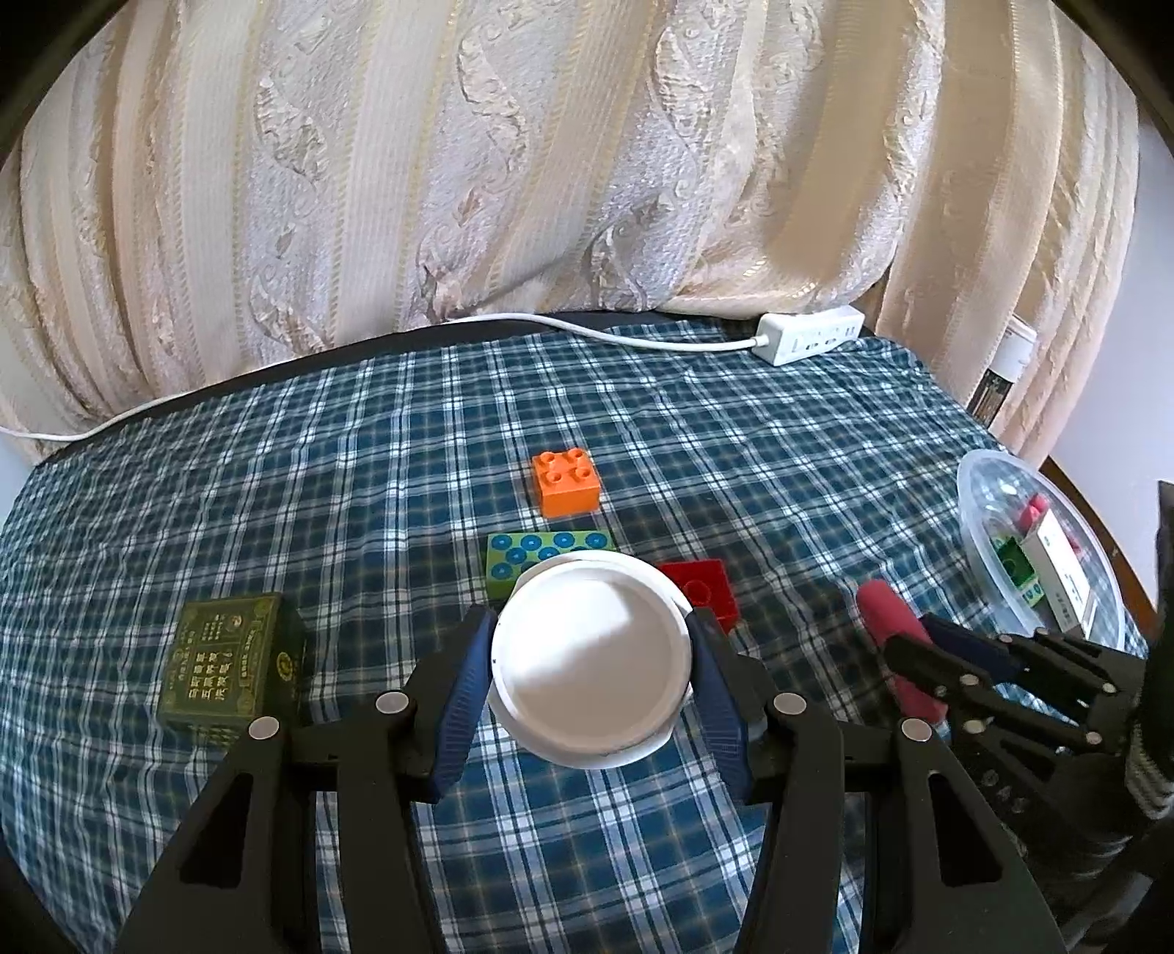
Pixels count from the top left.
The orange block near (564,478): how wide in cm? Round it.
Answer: 3cm.
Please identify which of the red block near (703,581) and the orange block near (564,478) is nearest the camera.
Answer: The red block.
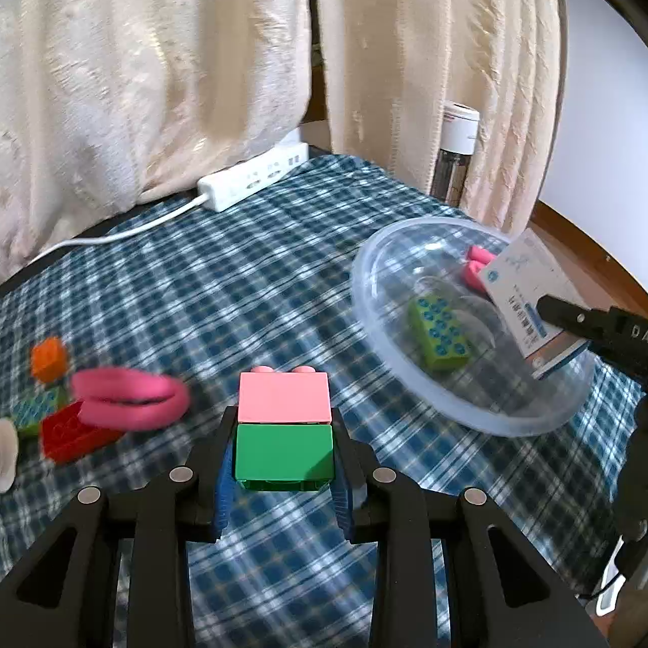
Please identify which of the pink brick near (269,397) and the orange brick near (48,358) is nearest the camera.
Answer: The pink brick.
